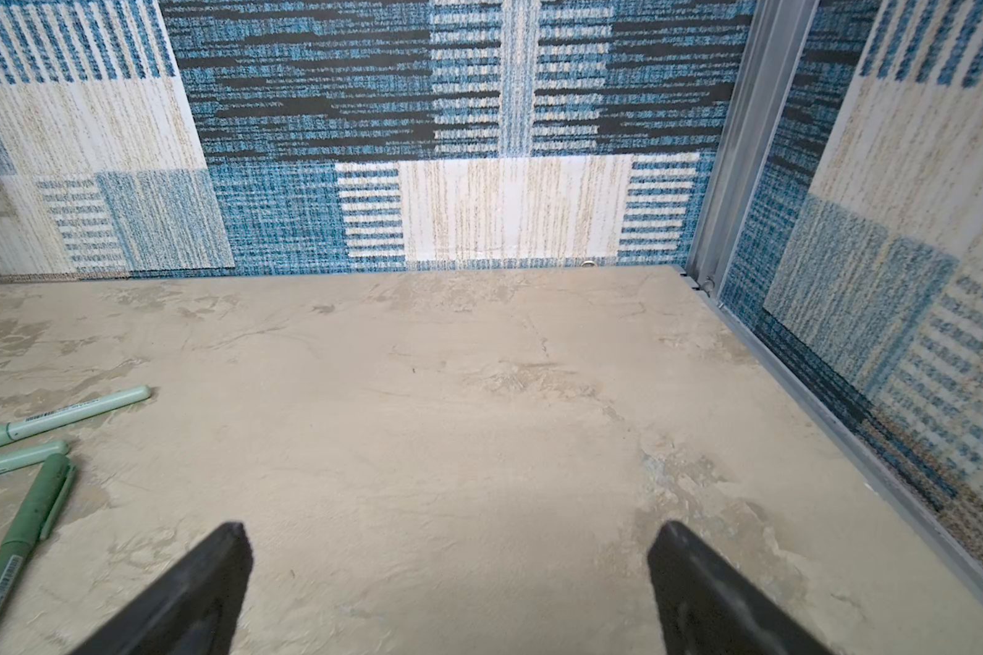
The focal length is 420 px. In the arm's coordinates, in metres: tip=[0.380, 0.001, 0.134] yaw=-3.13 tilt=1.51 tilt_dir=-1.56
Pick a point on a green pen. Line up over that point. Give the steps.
Green pen: pixel (35, 517)
Going straight down, the gripper lands: below the picture
Offset right in the picture ≈ -0.231 m
Offset up in the picture ≈ 0.092 m
Picture right, in the arm's axes = (cos(yaw), sin(yaw)) = (cos(-3.13), sin(-3.13)) = (-1.000, -0.012)
Picture up, in the arm's axes = (-sin(yaw), cos(yaw)) = (0.012, -1.000)
Move = offset right * picture right + offset up * picture up = -0.231 * (-1.000, -0.012) + 0.092 * (0.012, -1.000) = (0.232, -0.089) m
Target = tip + move = (0.380, 0.001) + (0.232, -0.089) = (0.612, -0.088) m
Length of the move = sqrt(0.232^2 + (-0.089)^2) = 0.248 m
Lined up before moving (within 0.02 m)? 0.248 >= 0.02, so no
